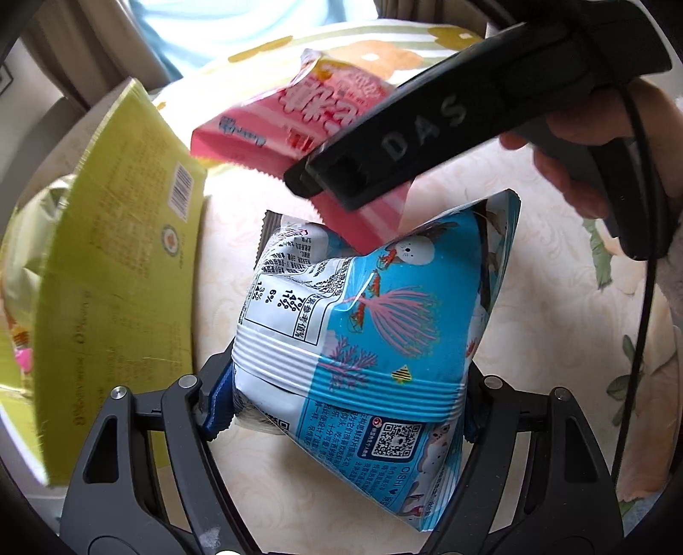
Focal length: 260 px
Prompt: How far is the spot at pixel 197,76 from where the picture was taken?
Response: 0.713 metres

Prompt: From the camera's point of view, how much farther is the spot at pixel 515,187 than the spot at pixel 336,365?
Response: 0.109 metres

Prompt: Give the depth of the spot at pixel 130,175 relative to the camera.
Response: 0.120 metres

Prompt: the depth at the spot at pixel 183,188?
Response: 0.182 metres

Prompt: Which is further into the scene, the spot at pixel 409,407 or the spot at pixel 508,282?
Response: the spot at pixel 508,282

